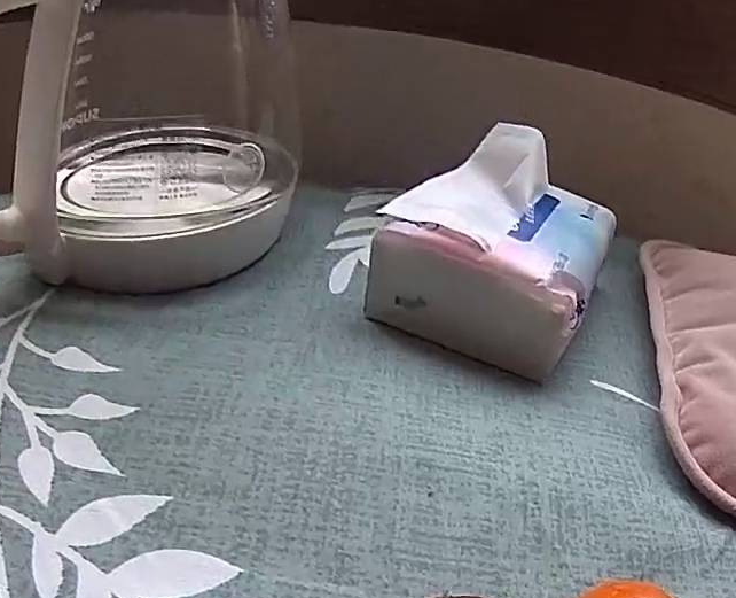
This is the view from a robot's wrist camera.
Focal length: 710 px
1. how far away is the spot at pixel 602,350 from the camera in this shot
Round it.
13 inches
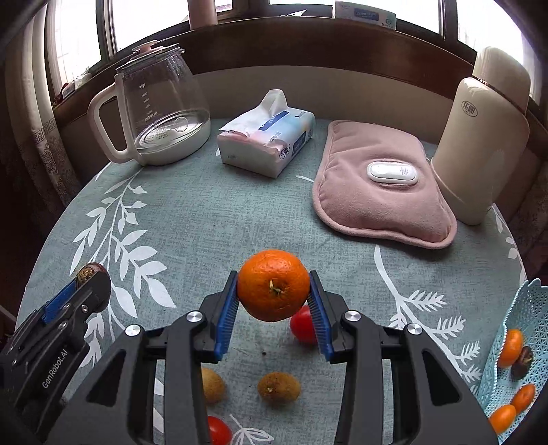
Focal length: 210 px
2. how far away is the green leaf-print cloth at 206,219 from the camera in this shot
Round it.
9 inches
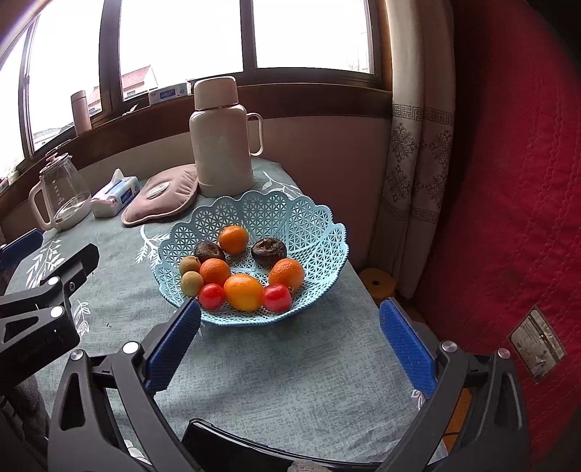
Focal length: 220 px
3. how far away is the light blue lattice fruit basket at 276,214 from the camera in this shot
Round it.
13 inches
